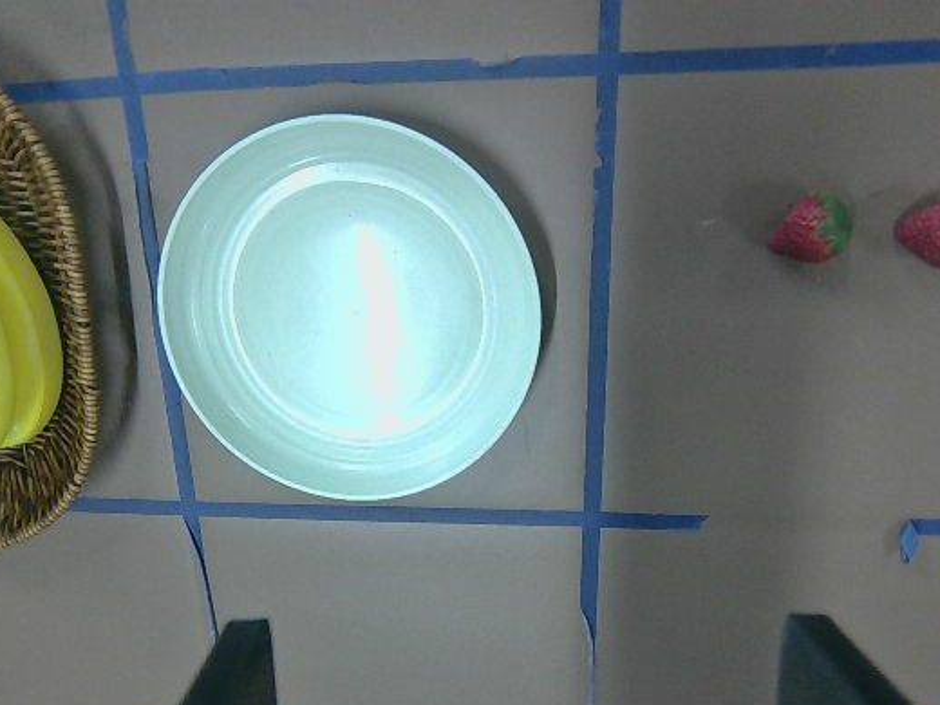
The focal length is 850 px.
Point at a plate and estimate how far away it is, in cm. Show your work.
Pixel: (351, 308)
Edge pixels: (173, 219), (524, 394)
Size in the image = √((524 − 173)² + (394 − 219)²) = 392 px
Actual size ≈ 19.6 cm
Depth = focal length × actual size ÷ size in the image = 850 × 19.6 ÷ 392 = 42.5 cm
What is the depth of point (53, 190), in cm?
40.8
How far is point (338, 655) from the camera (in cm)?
53.4
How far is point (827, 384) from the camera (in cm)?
43.6
